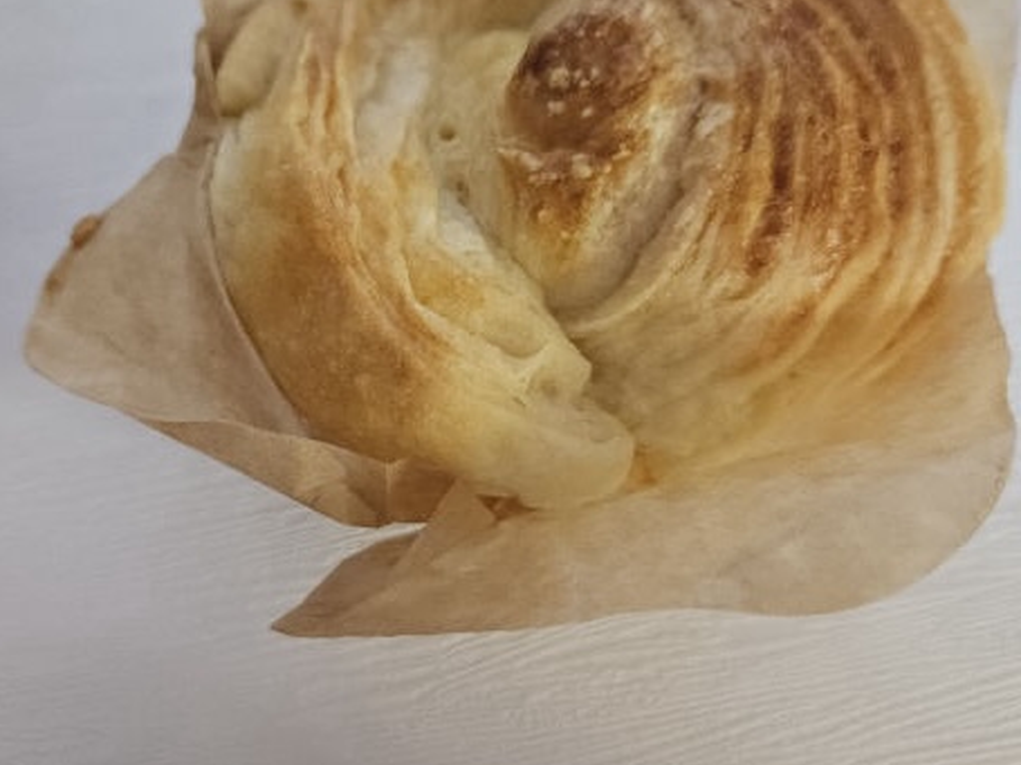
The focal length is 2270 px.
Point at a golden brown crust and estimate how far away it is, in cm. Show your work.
Pixel: (598, 176)
Edge pixels: (227, 263), (981, 88)
Apparent span = sqrt((981 - 227)^2 + (263 - 88)^2) = 774 px
Actual span ≈ 9.0 cm
Depth = focal length * actual span / apparent span = 2270 * 9.0 / 774 = 26.4 cm
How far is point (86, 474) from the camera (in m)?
0.285
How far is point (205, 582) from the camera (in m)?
0.279
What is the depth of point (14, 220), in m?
0.304
